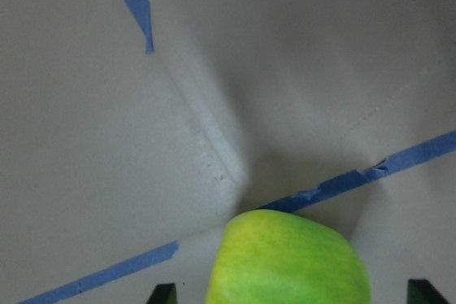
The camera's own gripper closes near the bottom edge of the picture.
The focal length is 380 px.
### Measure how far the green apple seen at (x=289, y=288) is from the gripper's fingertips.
14 millimeters

